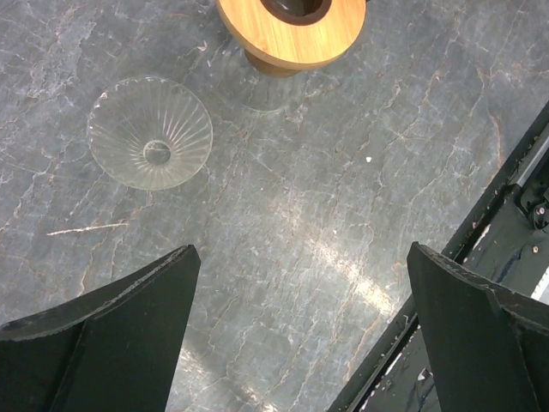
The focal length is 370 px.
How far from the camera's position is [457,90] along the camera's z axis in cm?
48.2

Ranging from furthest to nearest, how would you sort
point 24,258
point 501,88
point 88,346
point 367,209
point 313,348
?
point 501,88, point 367,209, point 313,348, point 24,258, point 88,346

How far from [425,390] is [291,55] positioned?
403mm

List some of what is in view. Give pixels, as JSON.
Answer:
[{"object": "loose glass cone", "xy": [150, 133]}]

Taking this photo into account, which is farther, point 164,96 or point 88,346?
point 164,96

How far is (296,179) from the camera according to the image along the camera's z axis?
41.9cm

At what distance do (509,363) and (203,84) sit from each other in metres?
0.391

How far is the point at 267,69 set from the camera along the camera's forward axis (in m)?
0.330

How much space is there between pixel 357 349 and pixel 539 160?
14.79 inches

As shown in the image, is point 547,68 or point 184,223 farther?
point 547,68

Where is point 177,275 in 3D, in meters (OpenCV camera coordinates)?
(-0.032, 0.023, 0.127)

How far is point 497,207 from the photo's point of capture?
481mm

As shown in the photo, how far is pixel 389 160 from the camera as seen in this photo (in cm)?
44.8

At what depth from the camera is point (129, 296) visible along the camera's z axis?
9.5 centimetres

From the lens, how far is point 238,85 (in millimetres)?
414

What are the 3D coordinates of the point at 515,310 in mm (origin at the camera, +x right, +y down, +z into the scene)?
(54, 23, 77)

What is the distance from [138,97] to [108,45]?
65 mm

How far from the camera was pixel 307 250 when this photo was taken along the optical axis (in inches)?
16.29
